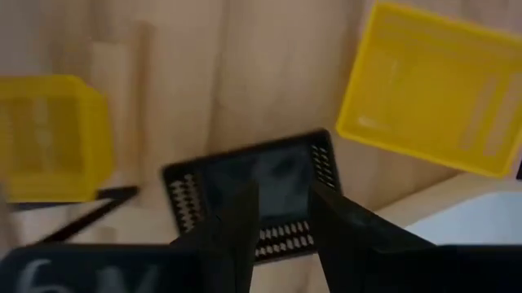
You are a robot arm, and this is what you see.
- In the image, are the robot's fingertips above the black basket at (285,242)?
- Yes.
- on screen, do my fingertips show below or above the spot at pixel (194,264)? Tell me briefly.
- In the photo, the fingertips are above the spot at pixel (194,264).
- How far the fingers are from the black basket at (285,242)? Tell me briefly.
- About 18.4 centimetres.
